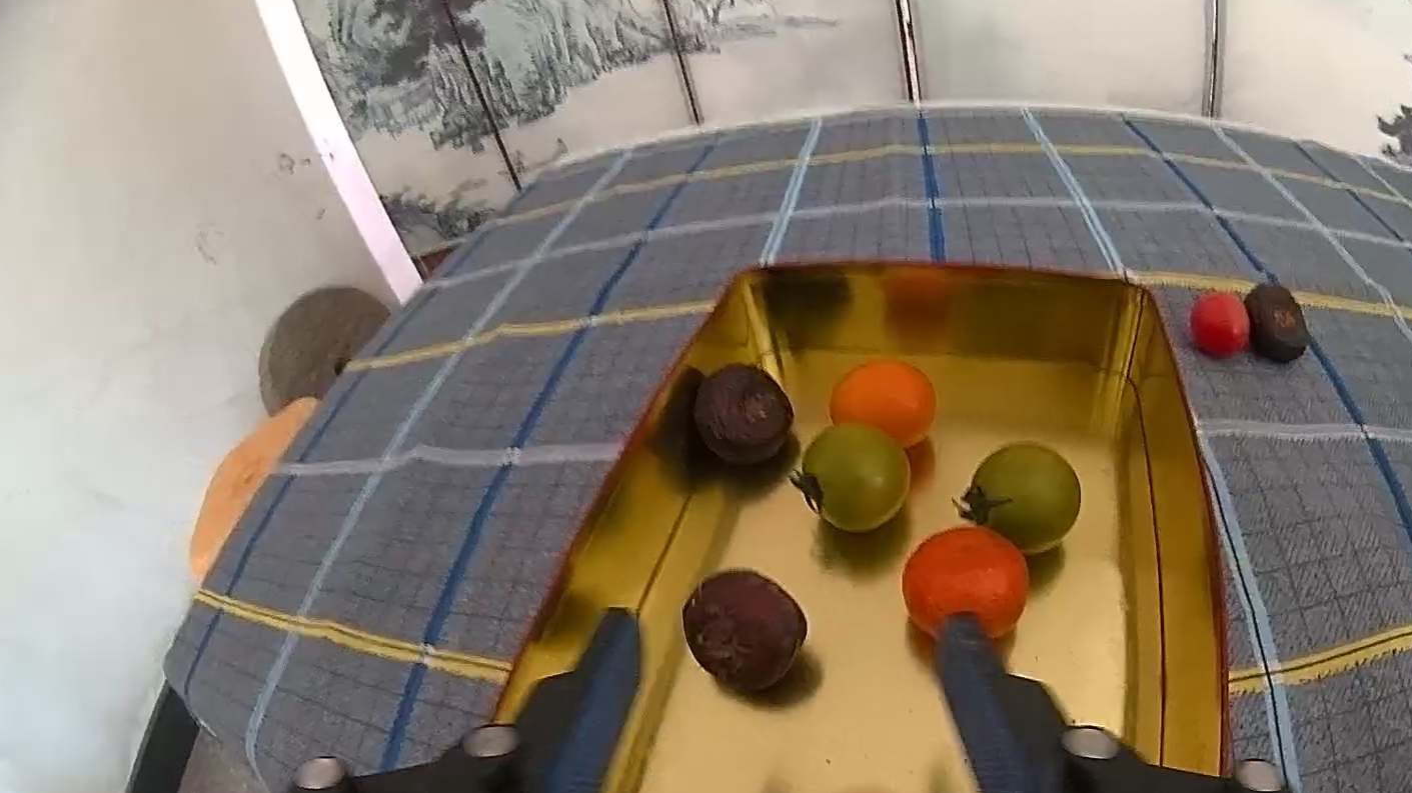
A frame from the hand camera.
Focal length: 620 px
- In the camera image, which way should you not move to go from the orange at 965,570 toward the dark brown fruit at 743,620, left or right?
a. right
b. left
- a
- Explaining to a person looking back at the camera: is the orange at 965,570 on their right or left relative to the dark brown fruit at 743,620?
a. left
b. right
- a
